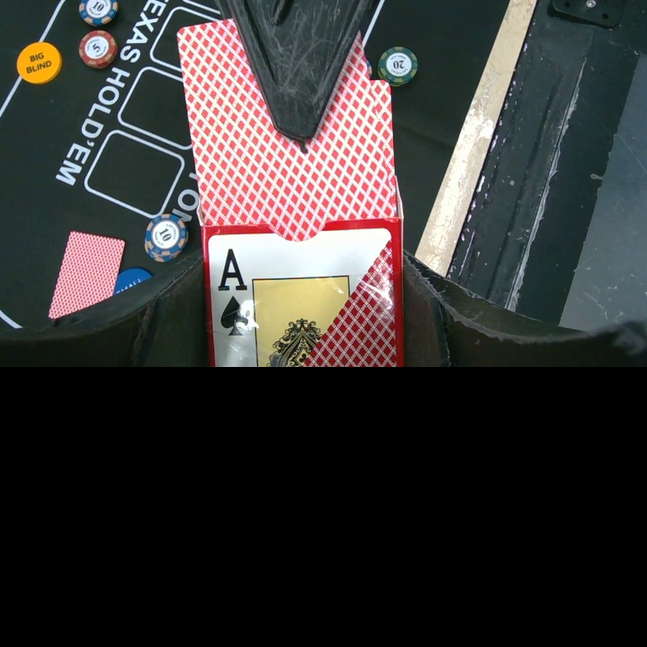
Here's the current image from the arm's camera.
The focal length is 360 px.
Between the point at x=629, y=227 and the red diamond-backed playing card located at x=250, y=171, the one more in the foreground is the red diamond-backed playing card located at x=250, y=171.
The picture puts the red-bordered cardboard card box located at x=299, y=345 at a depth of 109 mm.
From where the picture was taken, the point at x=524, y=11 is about 390 mm away.
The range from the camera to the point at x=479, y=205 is 354 mm.
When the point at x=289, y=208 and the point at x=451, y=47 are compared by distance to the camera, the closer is the point at x=289, y=208.
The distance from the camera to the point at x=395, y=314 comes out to 108 mm.
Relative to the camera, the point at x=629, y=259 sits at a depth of 335 mm.
